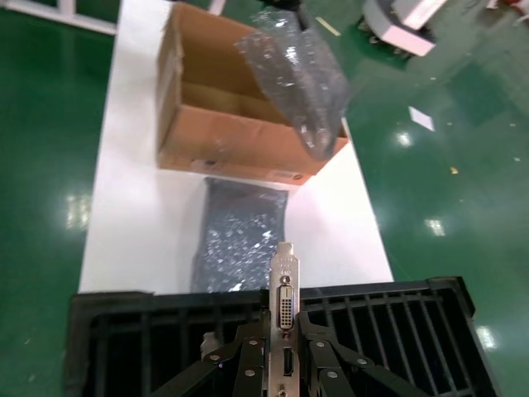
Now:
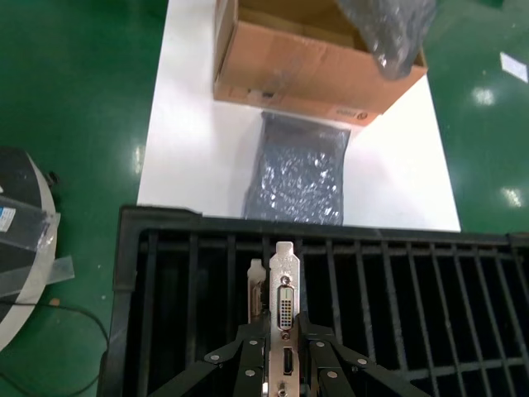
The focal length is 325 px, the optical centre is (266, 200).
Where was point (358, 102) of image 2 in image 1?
[293, 166]
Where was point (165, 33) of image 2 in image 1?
[108, 105]
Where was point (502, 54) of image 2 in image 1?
[410, 107]
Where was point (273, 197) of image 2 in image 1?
[220, 261]
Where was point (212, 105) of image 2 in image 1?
[156, 173]
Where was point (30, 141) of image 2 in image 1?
out of view
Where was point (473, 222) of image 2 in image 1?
[404, 257]
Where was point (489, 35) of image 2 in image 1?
[399, 93]
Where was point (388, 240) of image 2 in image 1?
[328, 297]
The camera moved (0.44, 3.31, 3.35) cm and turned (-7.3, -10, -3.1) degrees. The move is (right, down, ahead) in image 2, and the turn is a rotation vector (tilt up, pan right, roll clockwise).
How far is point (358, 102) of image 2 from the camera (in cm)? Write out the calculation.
In image 1: (293, 166)
Lens distortion: small
Without the rotation = (293, 166) rotated by (7.3, 10, 3.1) degrees = (356, 125)
Shift in y = 125 - 102 = 23 px
Pixels from centre = 125 - 200 = -75 px
Depth = (focal length × move down - pixels from centre × move ahead) / shift = (325 × 3.31 - (-75) × 3.35) / 23 = (1075.75 - (-251.25)) / 23 = 1327 / 23 = 57.7 cm
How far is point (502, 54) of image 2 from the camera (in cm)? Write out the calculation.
In image 1: (410, 107)
Lens distortion: small
Without the rotation = (410, 107) rotated by (7.3, 10, 3.1) degrees = (501, 58)
Shift in y = 58 - 54 = 4 px, too small to triangulate
Depth by eye ≈ 237.7 cm
